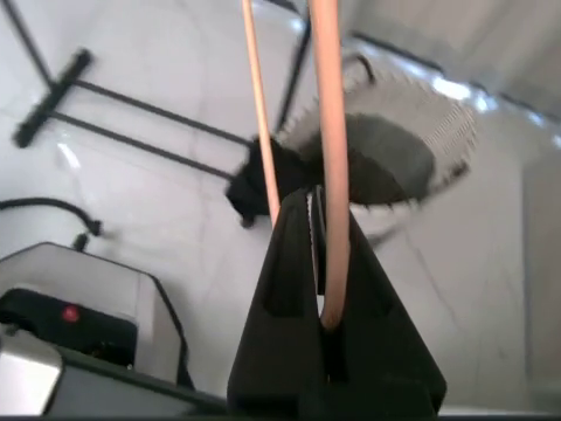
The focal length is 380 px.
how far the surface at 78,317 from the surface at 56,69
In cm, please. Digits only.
92.5
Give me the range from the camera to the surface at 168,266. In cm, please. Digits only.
105.3
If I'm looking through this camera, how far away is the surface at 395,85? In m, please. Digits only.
0.891
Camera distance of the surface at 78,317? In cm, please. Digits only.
71.7
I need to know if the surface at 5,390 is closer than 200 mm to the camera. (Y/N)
N
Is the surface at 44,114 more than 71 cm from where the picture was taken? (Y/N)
Y
